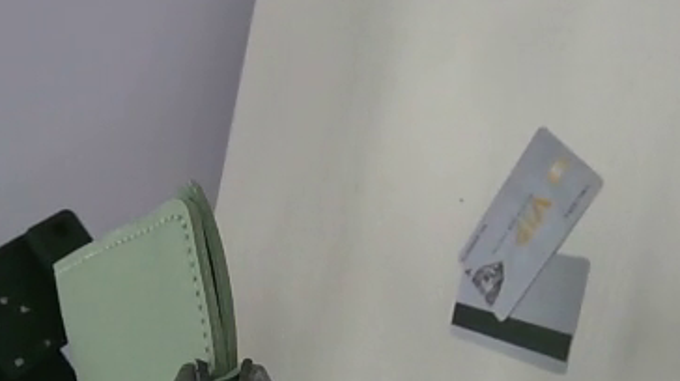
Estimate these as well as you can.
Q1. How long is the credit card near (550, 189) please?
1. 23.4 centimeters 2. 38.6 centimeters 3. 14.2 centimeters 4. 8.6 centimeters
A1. 4

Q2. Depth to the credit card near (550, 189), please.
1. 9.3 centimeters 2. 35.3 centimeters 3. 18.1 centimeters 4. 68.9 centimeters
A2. 2

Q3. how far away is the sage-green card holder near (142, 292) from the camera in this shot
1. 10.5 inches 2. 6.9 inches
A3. 2

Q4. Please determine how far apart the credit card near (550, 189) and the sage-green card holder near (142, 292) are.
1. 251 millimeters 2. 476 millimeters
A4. 1

